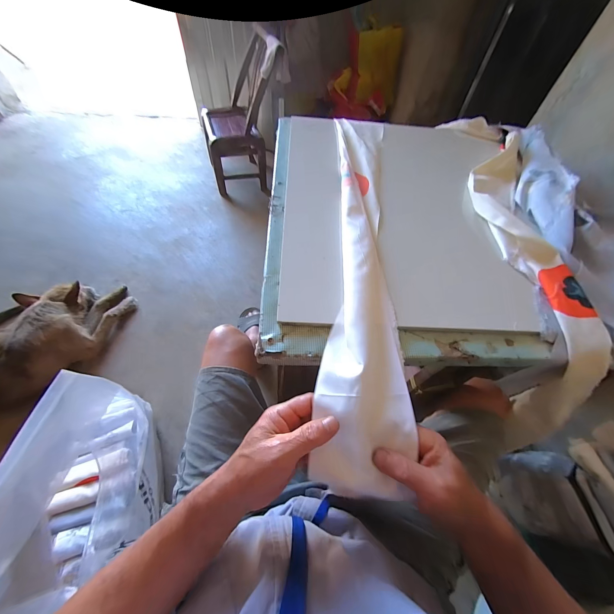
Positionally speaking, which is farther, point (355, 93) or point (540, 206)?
point (355, 93)

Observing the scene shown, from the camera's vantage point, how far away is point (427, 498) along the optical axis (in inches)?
10.03

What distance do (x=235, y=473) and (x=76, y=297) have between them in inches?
39.58

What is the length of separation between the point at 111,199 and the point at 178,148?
0.67 m

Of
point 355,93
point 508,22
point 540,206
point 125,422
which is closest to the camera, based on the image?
point 540,206

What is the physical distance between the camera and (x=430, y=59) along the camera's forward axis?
4.883 feet

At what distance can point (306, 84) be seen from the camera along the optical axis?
1.67 meters

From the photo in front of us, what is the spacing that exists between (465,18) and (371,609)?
6.869ft

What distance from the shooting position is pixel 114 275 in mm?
1164

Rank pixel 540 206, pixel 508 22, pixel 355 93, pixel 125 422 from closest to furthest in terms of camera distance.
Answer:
pixel 540 206
pixel 125 422
pixel 508 22
pixel 355 93

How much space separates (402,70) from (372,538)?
2193mm

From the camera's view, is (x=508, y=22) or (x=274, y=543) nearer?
(x=274, y=543)

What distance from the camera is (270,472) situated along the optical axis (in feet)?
0.82

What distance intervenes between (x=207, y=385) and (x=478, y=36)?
205.0 centimetres

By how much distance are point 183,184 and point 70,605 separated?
1747mm

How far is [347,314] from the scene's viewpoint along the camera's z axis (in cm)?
34.0

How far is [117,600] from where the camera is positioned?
0.747 ft

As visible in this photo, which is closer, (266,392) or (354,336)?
(354,336)

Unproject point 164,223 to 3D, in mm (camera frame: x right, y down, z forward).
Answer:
(-716, -420, 1362)

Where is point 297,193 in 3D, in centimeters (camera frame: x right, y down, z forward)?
(-1.8, -20.9, 49.8)

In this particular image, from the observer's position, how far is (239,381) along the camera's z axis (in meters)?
0.48

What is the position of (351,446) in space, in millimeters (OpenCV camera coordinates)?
(45, 140, 271)

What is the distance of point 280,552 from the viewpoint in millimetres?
272
